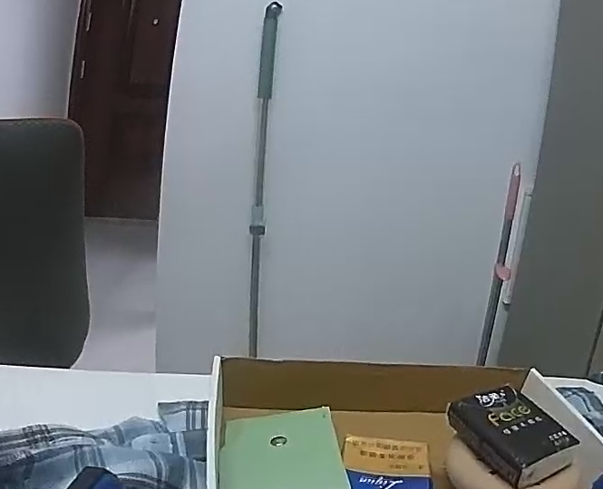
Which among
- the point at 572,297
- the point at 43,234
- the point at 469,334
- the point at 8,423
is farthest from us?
the point at 469,334

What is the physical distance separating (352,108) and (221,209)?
1.342 feet

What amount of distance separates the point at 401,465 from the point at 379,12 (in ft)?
4.036

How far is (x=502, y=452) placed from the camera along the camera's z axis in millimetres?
262

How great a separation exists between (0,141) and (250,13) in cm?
70.0

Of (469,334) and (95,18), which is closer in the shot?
(469,334)

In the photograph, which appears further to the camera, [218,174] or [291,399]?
[218,174]

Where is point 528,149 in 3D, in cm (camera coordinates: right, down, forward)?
(59.9, -26.6, 139.5)

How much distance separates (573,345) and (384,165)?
636 mm

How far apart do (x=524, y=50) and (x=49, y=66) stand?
314.6 centimetres

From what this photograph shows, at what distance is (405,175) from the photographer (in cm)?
139.5

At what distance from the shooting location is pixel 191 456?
1.030 feet

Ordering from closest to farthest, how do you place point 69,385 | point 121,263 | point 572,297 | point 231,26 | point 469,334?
point 69,385
point 572,297
point 231,26
point 469,334
point 121,263

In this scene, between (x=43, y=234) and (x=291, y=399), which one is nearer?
(x=291, y=399)

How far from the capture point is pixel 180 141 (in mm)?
1345

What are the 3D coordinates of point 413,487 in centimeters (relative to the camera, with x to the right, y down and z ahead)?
(6.0, 13.4, 28.2)

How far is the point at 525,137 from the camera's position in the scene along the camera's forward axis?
4.547ft

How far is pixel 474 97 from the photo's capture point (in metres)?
1.356

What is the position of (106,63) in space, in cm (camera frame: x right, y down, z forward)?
(-142.6, -133.2, 374.2)

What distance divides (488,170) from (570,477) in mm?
1230

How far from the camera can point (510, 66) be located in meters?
1.337

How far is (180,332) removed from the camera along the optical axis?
146.2cm

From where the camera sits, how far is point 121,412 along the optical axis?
0.373 meters
